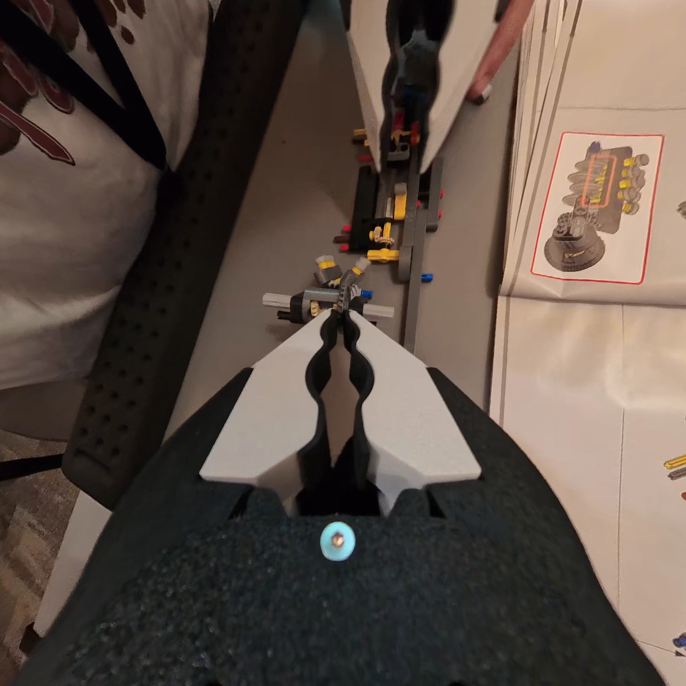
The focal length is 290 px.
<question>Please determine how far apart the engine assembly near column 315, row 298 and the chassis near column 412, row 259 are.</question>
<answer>9.1 centimeters</answer>
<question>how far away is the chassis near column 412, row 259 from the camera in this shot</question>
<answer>20.4 centimeters</answer>
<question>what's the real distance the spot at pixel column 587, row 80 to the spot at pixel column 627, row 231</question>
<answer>11.1 centimeters</answer>
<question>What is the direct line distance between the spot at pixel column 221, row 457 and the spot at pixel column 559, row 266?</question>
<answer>20.5 centimeters</answer>
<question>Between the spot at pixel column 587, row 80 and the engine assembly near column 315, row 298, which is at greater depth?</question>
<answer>The spot at pixel column 587, row 80</answer>
